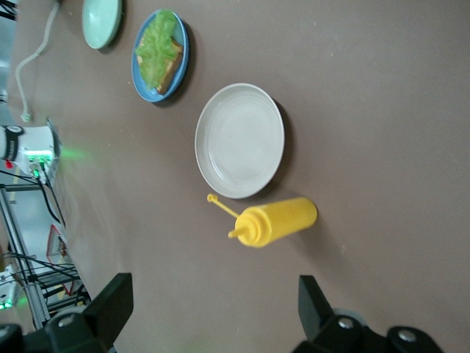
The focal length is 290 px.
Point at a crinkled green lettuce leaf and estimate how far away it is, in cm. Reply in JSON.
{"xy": [157, 51], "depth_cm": 61.1}
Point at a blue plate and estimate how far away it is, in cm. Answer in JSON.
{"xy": [150, 95], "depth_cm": 65.5}
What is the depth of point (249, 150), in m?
0.502
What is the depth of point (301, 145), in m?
0.445
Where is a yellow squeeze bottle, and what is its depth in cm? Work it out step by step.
Location: (263, 223)
Edge pixels: (260, 246), (262, 205)
Span in pixels = √((262 - 260)² + (246 - 205)²) = 41 px
Real span ≈ 4.9 cm
Depth = focal length · real span / span in pixels = 290 · 4.9 / 41 = 34.7 cm
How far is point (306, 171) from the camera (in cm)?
44.0
